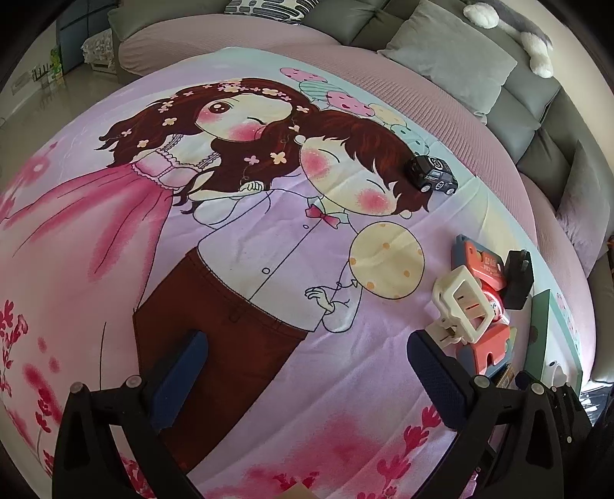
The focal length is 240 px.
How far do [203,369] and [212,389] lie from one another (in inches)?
0.45

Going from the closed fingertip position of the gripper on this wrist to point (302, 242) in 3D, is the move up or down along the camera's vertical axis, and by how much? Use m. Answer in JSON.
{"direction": "up", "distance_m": 0.049}

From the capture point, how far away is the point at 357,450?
103mm

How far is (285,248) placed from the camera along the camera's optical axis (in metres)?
0.144

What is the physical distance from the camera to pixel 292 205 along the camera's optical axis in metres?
0.159

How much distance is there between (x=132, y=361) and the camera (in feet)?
0.305

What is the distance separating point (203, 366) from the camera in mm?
104

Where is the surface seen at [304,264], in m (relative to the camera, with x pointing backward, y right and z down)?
(-0.144, -0.001, 0.000)

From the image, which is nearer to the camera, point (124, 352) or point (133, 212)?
point (124, 352)

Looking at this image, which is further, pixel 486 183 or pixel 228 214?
pixel 486 183

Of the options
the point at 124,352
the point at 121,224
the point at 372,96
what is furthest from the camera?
the point at 372,96

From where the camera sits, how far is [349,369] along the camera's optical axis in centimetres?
12.3

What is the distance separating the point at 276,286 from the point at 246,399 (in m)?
0.064

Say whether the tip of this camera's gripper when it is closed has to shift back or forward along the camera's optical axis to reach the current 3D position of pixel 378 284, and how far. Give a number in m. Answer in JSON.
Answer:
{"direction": "forward", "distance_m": 0.022}

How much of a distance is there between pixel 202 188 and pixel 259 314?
0.093 metres

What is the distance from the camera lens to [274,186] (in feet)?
0.528

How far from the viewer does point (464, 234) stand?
199 mm

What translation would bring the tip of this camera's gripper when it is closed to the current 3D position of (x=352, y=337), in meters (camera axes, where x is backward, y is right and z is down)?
(-0.002, 0.028, 0.008)

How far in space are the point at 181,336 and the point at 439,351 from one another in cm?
12.4

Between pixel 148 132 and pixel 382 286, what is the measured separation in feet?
0.762

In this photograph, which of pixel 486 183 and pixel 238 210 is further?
pixel 486 183

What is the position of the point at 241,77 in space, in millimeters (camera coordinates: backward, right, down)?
(-205, -76, -219)

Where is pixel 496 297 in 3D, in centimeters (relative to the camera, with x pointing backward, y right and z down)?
(-15.4, 16.5, 2.9)

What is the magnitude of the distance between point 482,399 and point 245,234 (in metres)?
0.144

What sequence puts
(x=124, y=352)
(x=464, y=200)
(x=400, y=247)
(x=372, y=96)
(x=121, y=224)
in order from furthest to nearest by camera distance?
(x=372, y=96), (x=464, y=200), (x=400, y=247), (x=121, y=224), (x=124, y=352)

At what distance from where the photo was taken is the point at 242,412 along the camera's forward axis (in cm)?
10.0

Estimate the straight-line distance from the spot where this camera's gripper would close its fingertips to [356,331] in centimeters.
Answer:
3.1
